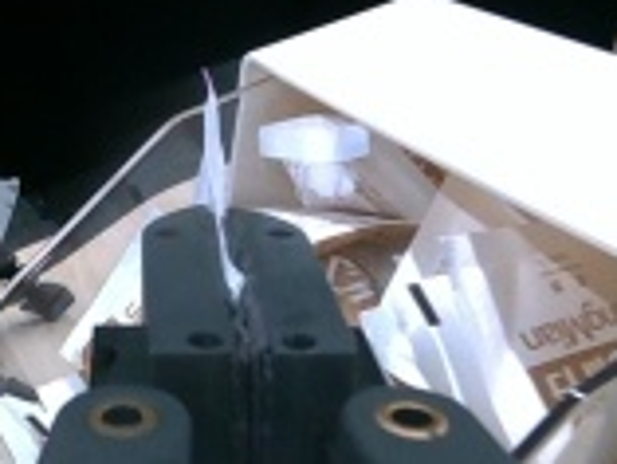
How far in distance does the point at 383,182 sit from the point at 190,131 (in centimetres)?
5.5

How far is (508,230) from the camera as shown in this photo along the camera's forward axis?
0.196 metres

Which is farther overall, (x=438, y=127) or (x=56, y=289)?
(x=56, y=289)

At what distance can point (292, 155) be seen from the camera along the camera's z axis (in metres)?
0.239

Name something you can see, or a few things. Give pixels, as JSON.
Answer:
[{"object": "thin white sachet", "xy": [214, 178]}]

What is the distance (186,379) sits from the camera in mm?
79

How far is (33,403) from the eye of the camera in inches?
9.24

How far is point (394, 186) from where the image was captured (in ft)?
0.742

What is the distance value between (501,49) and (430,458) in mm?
179

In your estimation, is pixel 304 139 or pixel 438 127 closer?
pixel 438 127

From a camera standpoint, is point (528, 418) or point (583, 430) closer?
point (583, 430)

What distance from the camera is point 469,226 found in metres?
0.212

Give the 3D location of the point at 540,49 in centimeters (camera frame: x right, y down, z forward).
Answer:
(5.7, -4.6, 22.9)

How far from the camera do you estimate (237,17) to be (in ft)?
2.707

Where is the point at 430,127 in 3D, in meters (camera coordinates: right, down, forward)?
(0.026, -0.023, 0.201)

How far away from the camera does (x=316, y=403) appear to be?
8.1cm

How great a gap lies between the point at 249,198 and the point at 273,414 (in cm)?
17.7

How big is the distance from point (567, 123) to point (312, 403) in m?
0.135
